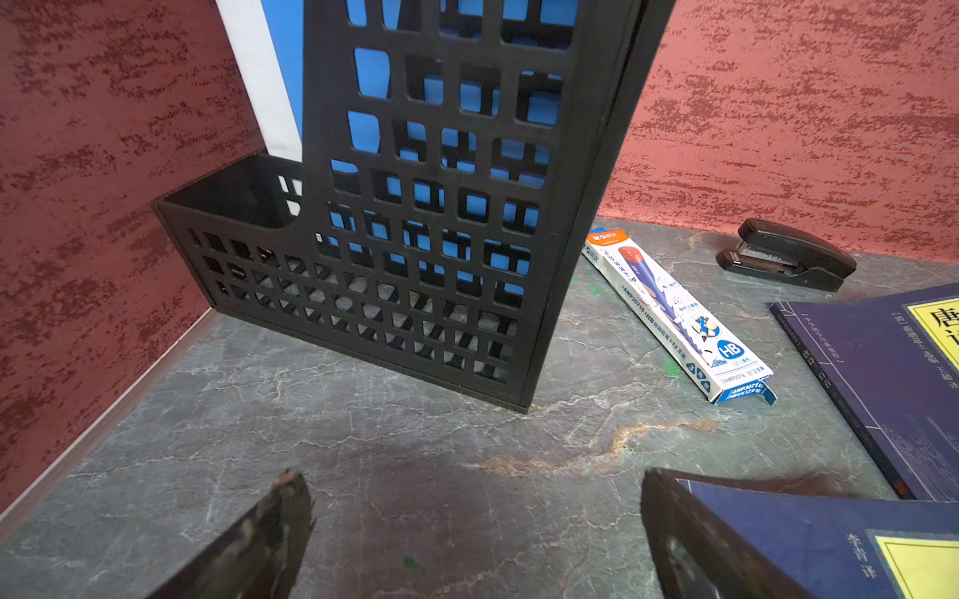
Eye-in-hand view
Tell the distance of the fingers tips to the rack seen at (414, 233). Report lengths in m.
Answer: 0.110 m
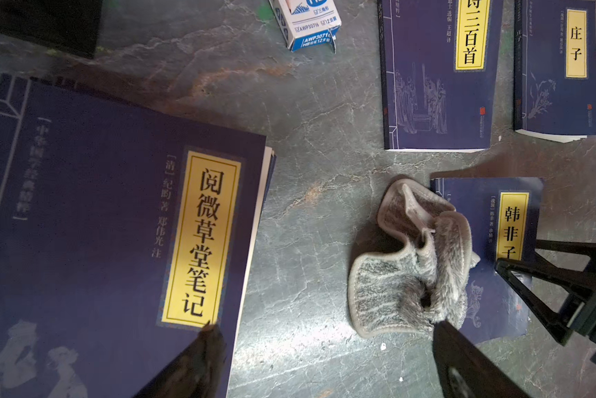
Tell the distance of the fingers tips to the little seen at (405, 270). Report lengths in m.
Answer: 0.157 m
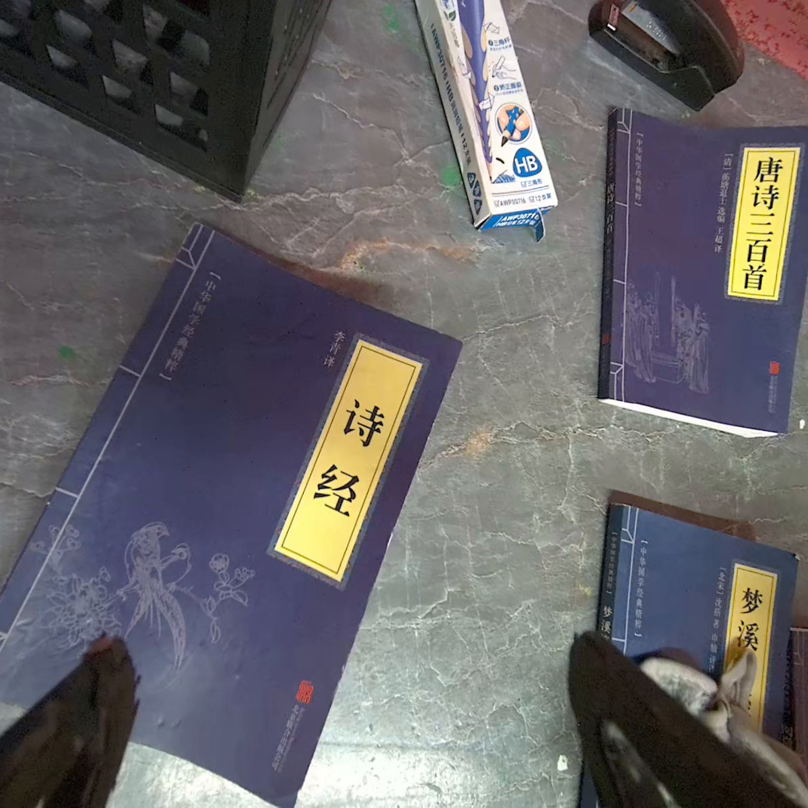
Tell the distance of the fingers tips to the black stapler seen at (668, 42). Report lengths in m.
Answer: 0.410 m
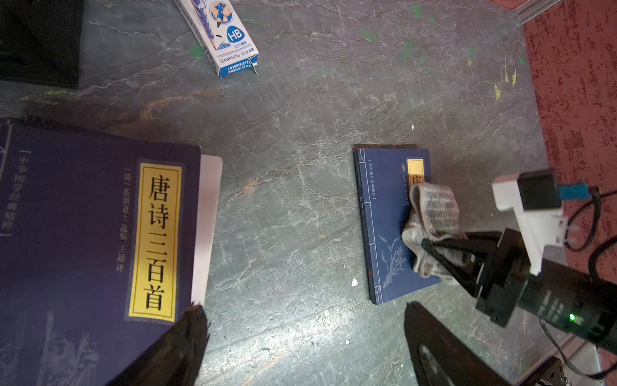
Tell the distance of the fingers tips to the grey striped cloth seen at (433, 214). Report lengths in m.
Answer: 0.258 m
